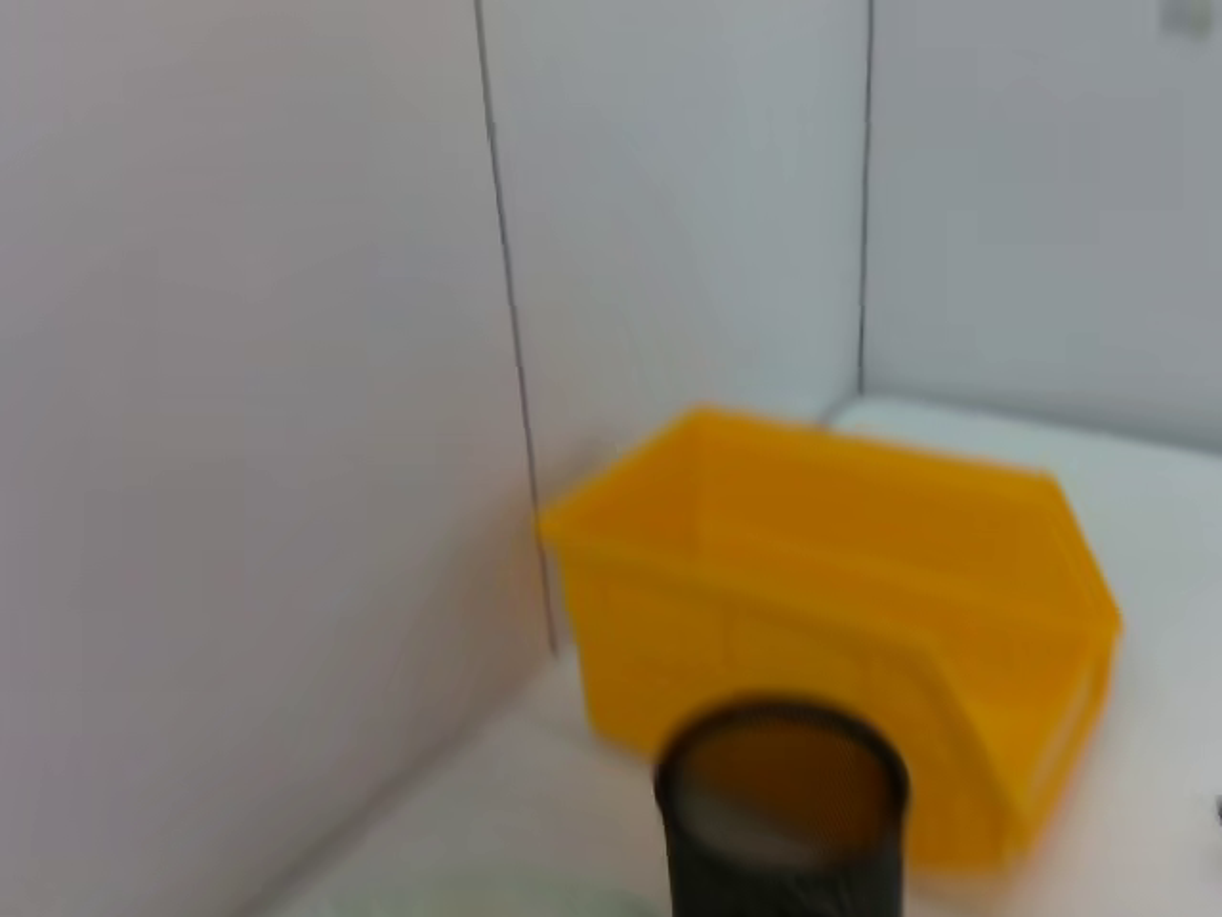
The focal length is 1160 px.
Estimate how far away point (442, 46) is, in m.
0.47
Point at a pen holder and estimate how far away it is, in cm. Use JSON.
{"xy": [783, 805], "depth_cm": 43.4}
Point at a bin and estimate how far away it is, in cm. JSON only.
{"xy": [842, 650], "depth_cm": 44.0}
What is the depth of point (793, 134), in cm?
75.2
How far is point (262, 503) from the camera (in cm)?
44.6
